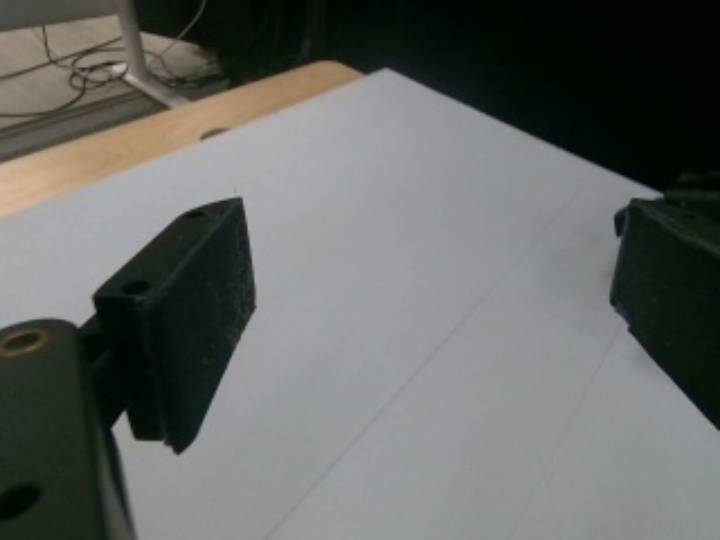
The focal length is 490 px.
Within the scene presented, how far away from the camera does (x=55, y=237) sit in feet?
1.188

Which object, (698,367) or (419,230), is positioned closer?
(698,367)

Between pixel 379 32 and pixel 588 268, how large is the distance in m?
1.323

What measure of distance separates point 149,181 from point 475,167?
11.92 inches

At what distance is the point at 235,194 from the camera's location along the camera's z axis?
0.417m

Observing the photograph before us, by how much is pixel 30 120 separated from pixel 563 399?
1980 mm

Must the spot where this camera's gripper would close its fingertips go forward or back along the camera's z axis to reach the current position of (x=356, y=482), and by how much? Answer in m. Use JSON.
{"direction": "forward", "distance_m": 0.146}

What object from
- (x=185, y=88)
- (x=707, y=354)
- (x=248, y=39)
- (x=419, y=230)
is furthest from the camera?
(x=185, y=88)

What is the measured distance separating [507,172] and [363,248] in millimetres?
203

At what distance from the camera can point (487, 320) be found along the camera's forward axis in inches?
13.45

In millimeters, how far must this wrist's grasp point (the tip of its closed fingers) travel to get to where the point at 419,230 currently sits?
304

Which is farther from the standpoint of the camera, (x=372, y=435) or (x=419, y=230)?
(x=419, y=230)

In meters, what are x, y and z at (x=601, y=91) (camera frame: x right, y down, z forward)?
(0.555, -0.410, 1.070)

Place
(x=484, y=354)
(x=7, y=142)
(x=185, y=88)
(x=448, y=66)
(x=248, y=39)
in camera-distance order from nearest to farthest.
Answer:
(x=484, y=354) < (x=448, y=66) < (x=7, y=142) < (x=248, y=39) < (x=185, y=88)

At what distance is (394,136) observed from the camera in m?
0.519

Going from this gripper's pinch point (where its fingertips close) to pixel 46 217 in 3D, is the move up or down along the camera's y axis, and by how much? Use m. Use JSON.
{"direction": "up", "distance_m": 0.034}

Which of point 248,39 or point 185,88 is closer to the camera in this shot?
point 248,39

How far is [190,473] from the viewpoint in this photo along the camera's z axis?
0.818 ft

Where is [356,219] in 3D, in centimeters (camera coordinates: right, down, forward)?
(-0.2, -4.2, 40.8)

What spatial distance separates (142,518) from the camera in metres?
0.233

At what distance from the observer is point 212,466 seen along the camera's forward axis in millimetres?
253

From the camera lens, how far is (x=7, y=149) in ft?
5.256

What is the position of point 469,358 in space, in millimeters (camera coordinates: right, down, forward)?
(72, 59, 316)

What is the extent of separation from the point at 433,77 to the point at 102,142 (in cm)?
113.8

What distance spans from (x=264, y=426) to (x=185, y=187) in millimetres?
231

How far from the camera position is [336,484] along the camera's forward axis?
25.1 centimetres

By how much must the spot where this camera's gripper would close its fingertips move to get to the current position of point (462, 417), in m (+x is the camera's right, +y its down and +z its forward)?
(0.047, 0.092, 0.178)
